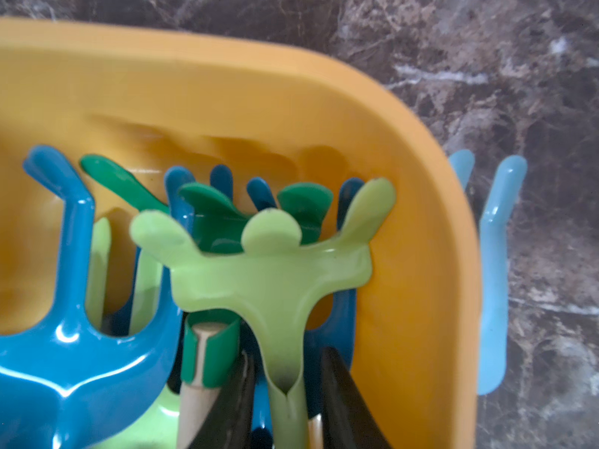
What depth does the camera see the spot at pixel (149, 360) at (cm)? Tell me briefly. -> The z-distance from the camera to the spot at pixel (149, 360) is 8.3 centimeters.
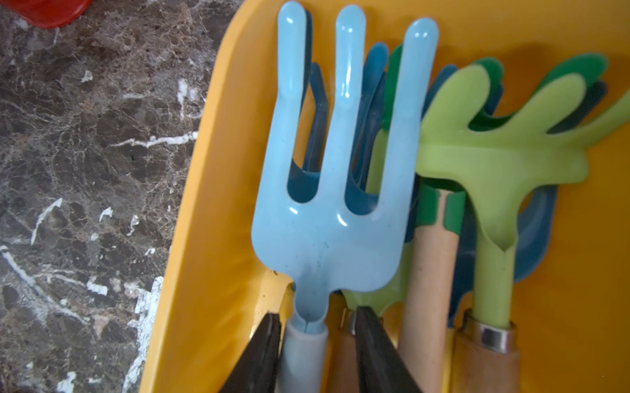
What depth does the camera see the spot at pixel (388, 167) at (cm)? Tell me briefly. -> The z-distance from the camera to the spot at pixel (388, 167) is 9.4 centimeters.
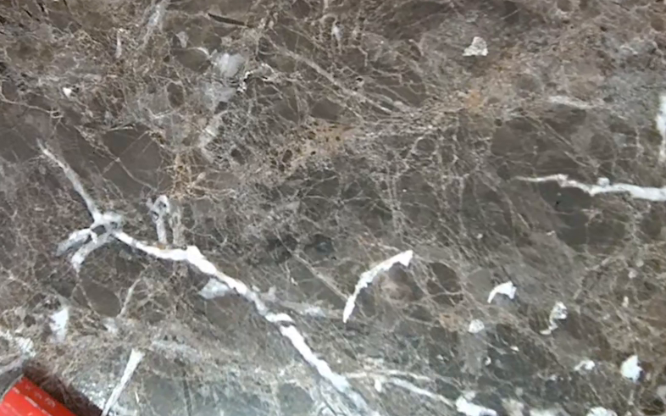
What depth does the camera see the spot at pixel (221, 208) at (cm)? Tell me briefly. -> The z-distance from the camera to the spot at pixel (221, 208) is 25.7 centimeters.
